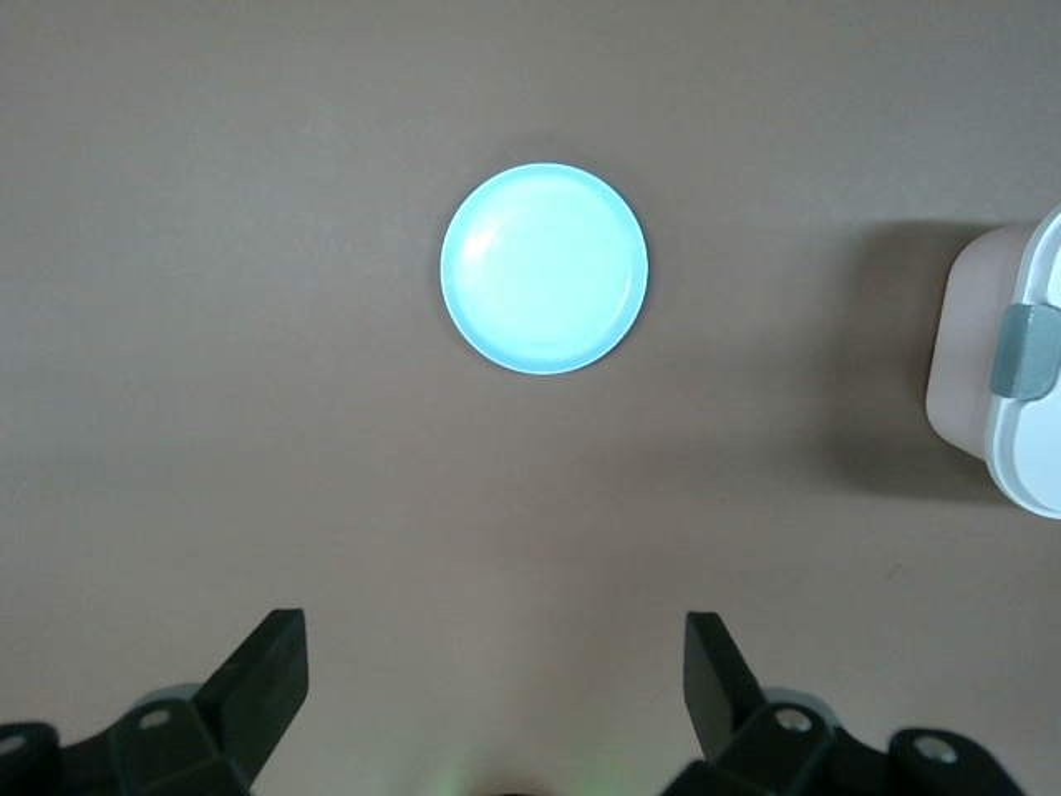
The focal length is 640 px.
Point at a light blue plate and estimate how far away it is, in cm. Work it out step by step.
Position in the image: (542, 249)
Endpoints: (544, 165), (544, 373)
Apparent size = 373 - 165 = 208 px
Real size ~ 18.4 cm
Distance = focal length * real size / apparent size = 640 * 18.4 / 208 = 56.6 cm
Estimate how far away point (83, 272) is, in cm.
61.1
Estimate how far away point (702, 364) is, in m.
0.601
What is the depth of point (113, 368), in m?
0.628
